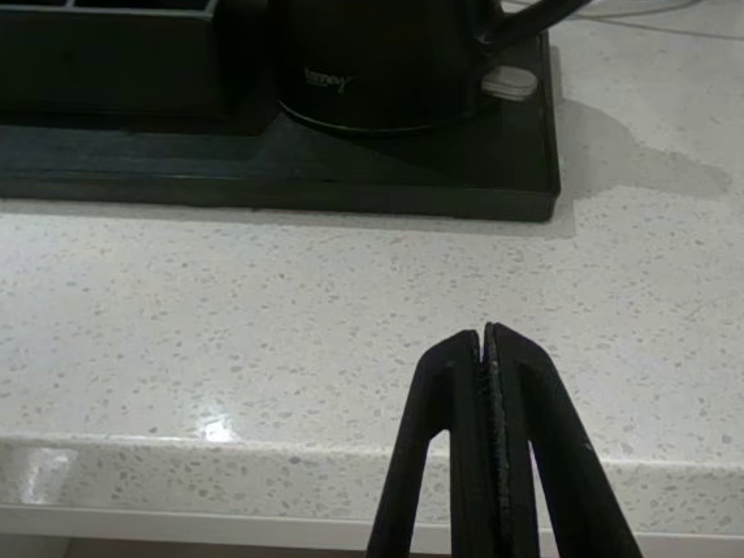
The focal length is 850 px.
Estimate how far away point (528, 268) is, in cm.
38.1
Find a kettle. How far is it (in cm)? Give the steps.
Location: (396, 27)
Endpoints: (273, 26), (548, 26)
Span in the image = 548 - 273 = 275 px
Physical span ~ 14.4 cm
Depth = focal length * physical span / span in the image = 850 * 14.4 / 275 = 44.5 cm
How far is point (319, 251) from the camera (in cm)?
39.1
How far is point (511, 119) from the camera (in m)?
0.47
